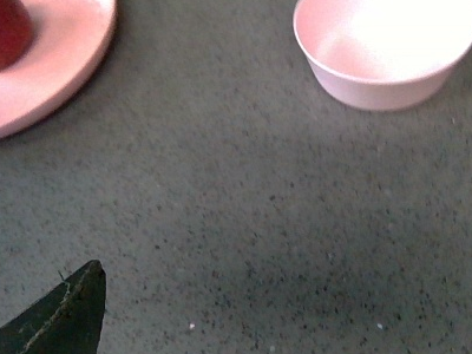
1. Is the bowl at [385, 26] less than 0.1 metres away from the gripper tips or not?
no
